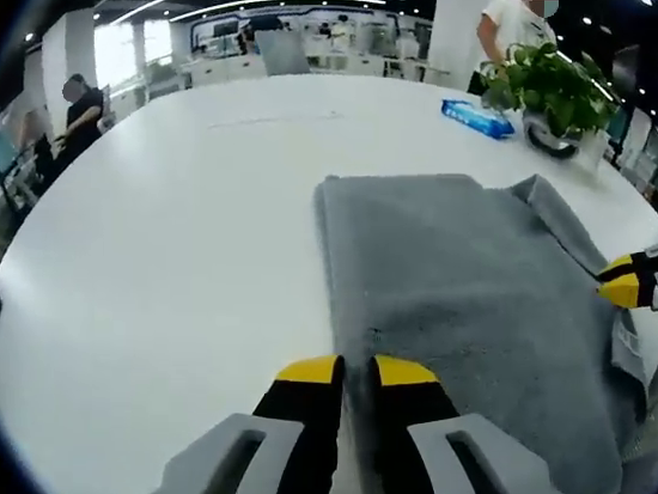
distant one of point (371,236), point (275,391): Point (371,236)
larger camera distance point (347,225) or point (422,380): Point (347,225)
spatial distance point (499,398) to point (422,380): 0.065m
deeper of point (499,398) and point (264,136): Point (264,136)
point-to-point distance point (347,225)–point (264,136): 0.235m
viewer distance to point (387,191): 0.214m
Euclidean distance point (275,391) to point (371,236): 0.125m
